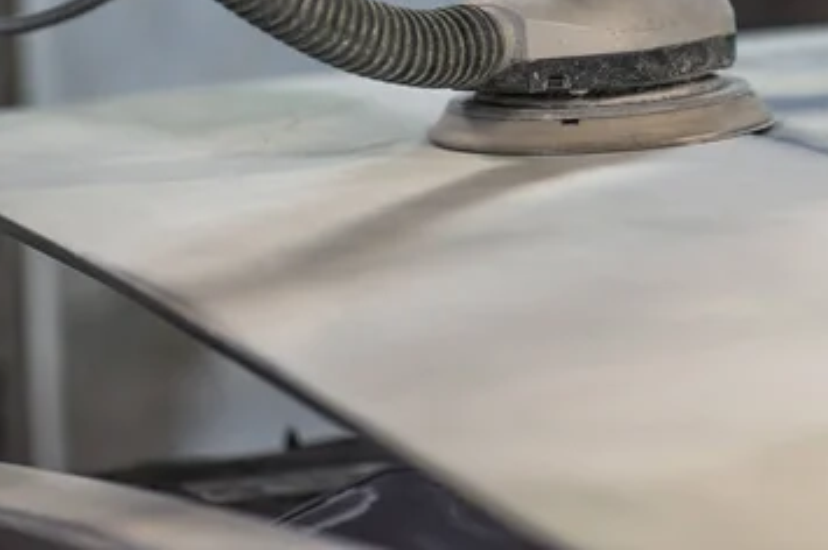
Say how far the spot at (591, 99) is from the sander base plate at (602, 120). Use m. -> A string stretched from the spot at (591, 99) to the sander base plate at (602, 120) would measure 0.013 m.
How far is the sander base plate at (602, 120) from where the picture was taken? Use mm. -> The distance from the camera to the sander base plate at (602, 120) is 1222 mm.
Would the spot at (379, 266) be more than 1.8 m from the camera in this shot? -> no
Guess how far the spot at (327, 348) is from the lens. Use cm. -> The spot at (327, 348) is at a depth of 96.3 cm.
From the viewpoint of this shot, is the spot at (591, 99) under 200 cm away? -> yes
